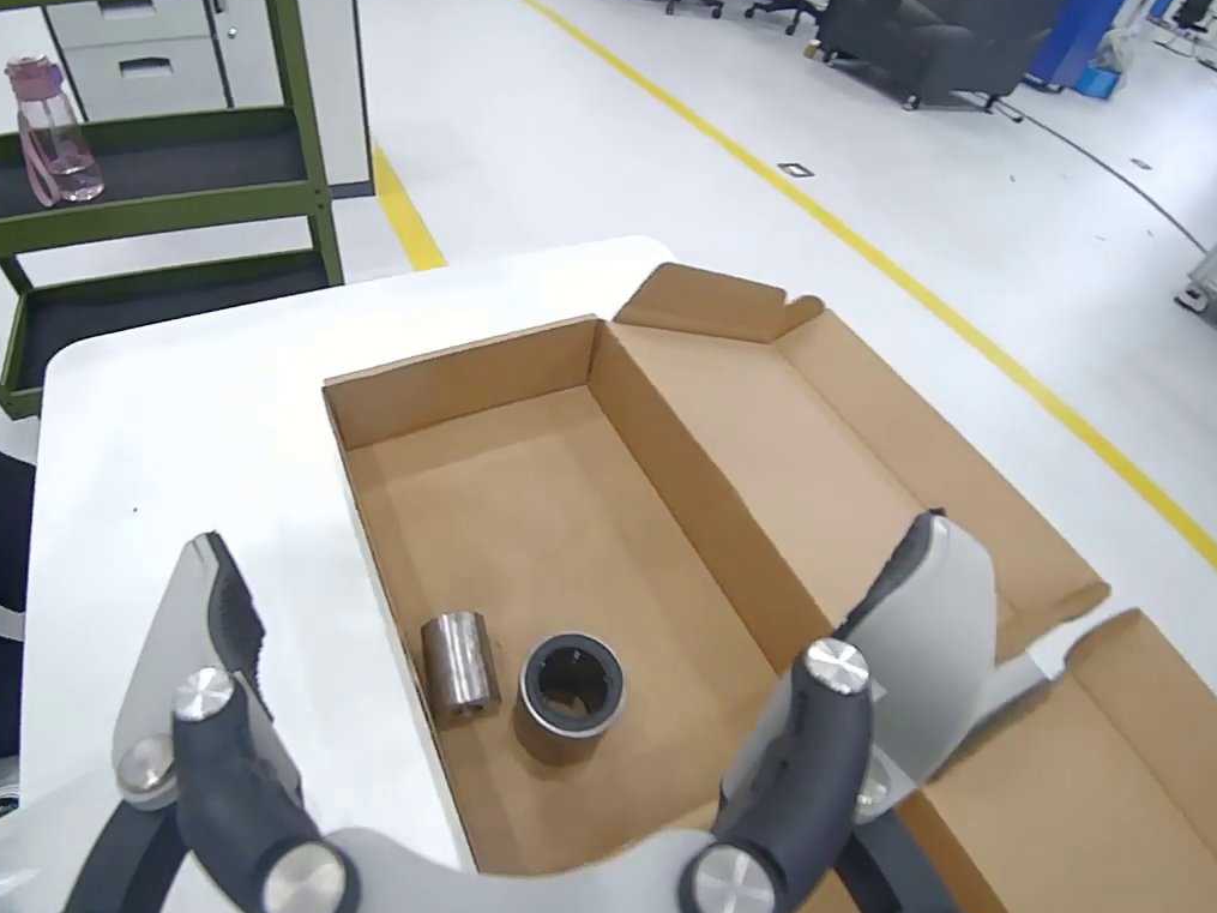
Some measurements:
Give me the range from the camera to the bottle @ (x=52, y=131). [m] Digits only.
0.852
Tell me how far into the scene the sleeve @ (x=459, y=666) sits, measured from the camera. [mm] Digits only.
304
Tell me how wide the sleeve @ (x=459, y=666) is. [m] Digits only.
0.037
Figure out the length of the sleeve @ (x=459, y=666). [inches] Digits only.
2.2
